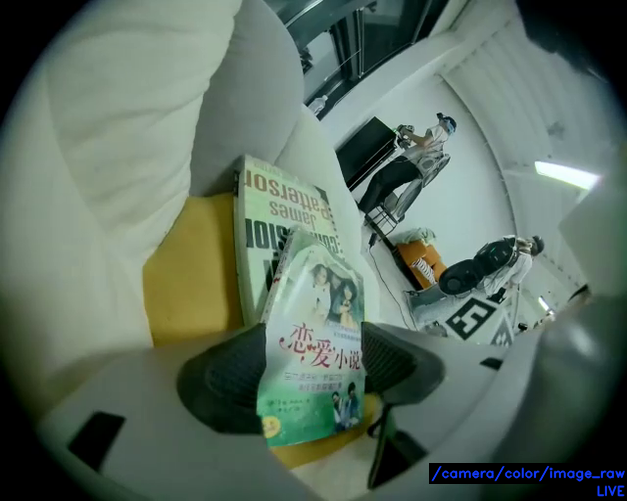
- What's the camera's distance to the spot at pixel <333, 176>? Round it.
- Roughly 0.31 m.
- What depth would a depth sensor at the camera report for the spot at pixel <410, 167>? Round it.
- Somewhere near 1.07 m.
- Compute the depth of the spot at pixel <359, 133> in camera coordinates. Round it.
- 1.33 m from the camera.
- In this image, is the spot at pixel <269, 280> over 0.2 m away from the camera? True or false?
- false
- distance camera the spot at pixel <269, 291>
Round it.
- Approximately 0.13 m.
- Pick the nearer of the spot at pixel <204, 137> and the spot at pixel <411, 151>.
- That would be the spot at pixel <204, 137>.
